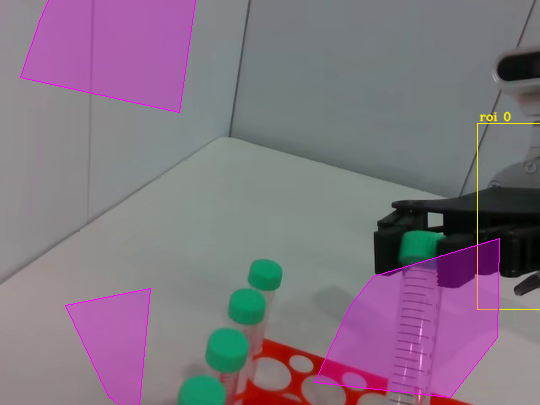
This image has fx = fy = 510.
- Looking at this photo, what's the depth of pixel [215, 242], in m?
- 0.548 m
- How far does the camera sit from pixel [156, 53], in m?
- 0.552 m
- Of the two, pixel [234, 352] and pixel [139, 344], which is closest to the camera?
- pixel [234, 352]
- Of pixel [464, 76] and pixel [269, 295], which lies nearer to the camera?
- pixel [269, 295]
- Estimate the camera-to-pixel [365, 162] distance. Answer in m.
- 0.816 m
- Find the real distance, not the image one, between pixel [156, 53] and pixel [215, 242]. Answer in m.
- 0.212 m
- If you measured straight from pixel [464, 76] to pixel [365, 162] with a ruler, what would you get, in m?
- 0.187 m
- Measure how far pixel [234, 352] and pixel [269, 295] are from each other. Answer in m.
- 0.071 m
